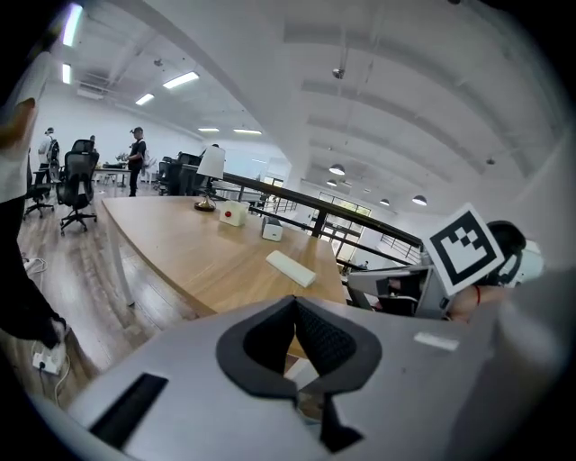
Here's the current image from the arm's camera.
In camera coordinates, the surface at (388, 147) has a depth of 321cm.
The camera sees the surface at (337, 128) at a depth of 335cm.
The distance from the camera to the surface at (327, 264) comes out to 57cm.
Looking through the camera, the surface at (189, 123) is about 406cm away.
